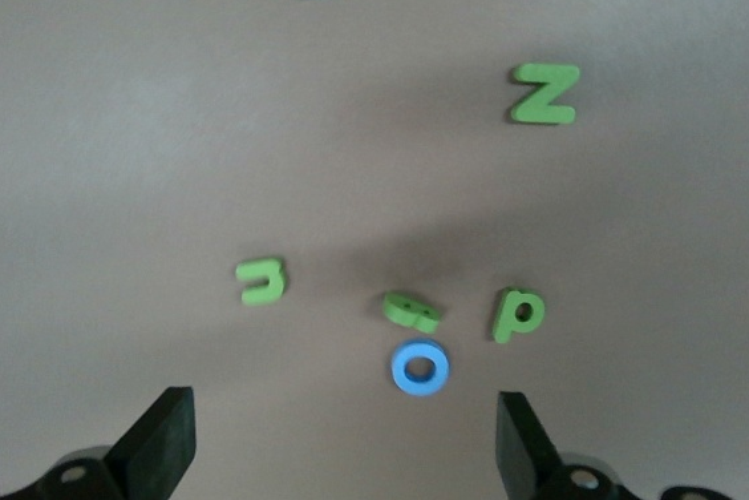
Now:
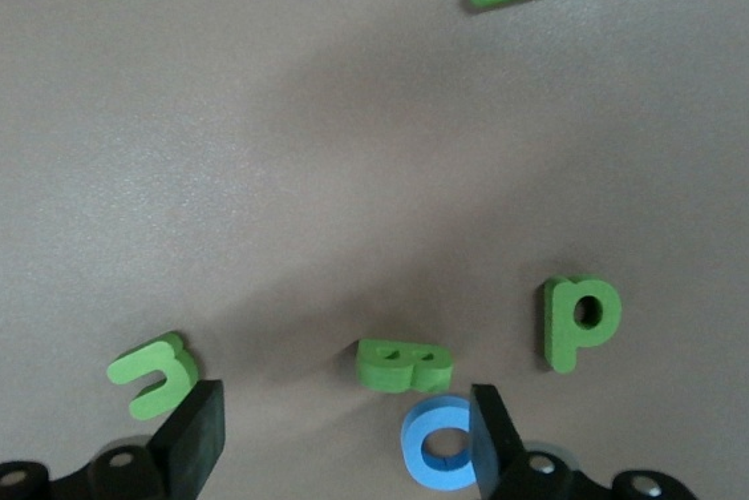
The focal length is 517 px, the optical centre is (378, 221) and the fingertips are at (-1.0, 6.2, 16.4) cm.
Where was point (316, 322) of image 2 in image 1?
[365, 272]
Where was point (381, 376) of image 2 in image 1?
[398, 314]
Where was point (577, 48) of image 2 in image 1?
[562, 158]
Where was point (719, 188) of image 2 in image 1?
[621, 261]
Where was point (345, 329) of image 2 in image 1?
[381, 281]
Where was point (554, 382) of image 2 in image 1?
[493, 347]
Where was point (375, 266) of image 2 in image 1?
[409, 250]
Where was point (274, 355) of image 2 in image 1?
[333, 286]
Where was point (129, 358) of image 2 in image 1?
[250, 265]
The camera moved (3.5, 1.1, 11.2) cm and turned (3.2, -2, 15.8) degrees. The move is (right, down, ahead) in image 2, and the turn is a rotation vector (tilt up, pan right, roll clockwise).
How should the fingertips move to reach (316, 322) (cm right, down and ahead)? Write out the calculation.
Same point in image 1: (365, 272)
Lens distortion: small
Without the rotation = (365, 272) rotated by (-3.2, 2, -15.8) degrees = (401, 300)
Shift in x = 401 − 316 = 85 px
Pixels from centre = 401 − 378 = 23 px
Depth = (focal length × move right − pixels from centre × move ahead) / shift = (517 × 3.5 − 23 × 11.2) / 85 = (1809.5 − 257.6) / 85 = 1551.9 / 85 = 18.3 cm
Right of the camera = (x − centre x) × depth / focal length = (316 − 378) × 18.3 / 517 = -2.2 cm
Down from the camera = (y − centre y) × depth / focal length = (322 − 221) × 18.3 / 517 = 3.6 cm
From the fingertips = (right, down, depth) − fingertips = (-2.2, 3.6, 18.3) − (-1.0, 6.2, 16.4) = (-1.2, -2.6, 1.9) cm
Between the fingers? no
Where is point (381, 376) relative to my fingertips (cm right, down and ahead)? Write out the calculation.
Same point in image 1: (398, 314)
Lens distortion: small
Without the rotation = (398, 314) rotated by (-3.2, 2, -15.8) degrees = (445, 332)
Shift in x = 445 − 381 = 64 px
Pixels from centre = 445 − 378 = 67 px
Depth = (focal length × move right − pixels from centre × move ahead) / shift = (517 × 3.5 − 67 × 11.2) / 64 = (1809.5 − 750.4) / 64 = 1059.1 / 64 = 16.5 cm
Right of the camera = (x − centre x) × depth / focal length = (381 − 378) × 16.5 / 517 = 0.1 cm
Down from the camera = (y − centre y) × depth / focal length = (376 − 221) × 16.5 / 517 = 4.9 cm
From the fingertips = (right, down, depth) − fingertips = (0.1, 4.9, 16.5) − (-1.0, 6.2, 16.4) = (1.1, -1.3, 0.1) cm
Between the fingers? maybe
